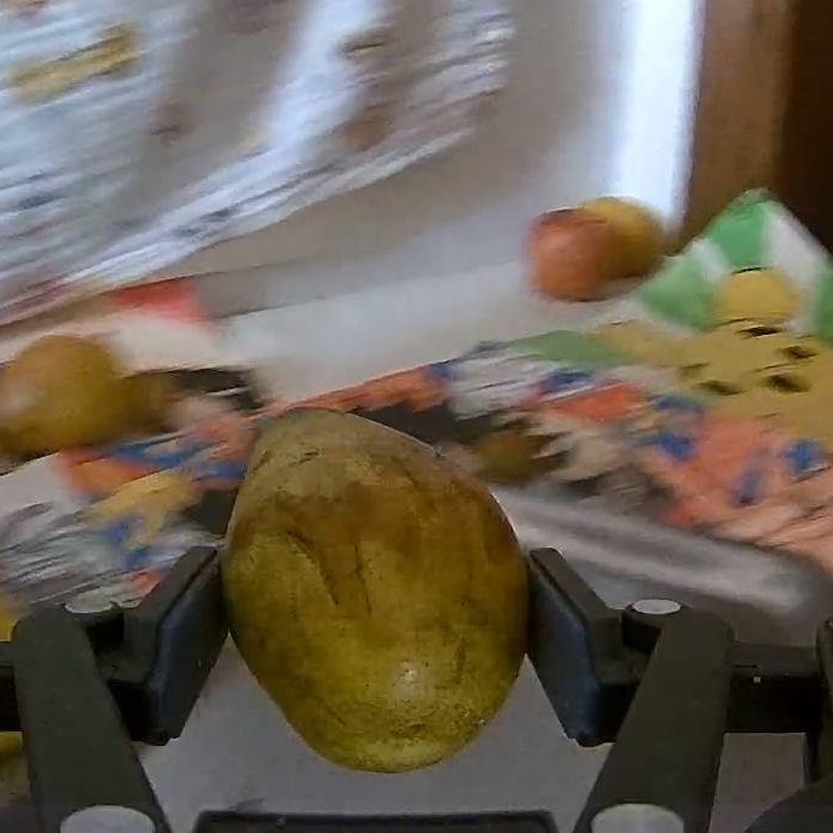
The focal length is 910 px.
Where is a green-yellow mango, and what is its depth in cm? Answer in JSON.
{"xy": [377, 595], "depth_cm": 11.5}
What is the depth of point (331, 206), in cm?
57.1
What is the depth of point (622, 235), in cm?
61.7
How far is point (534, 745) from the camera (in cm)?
24.7
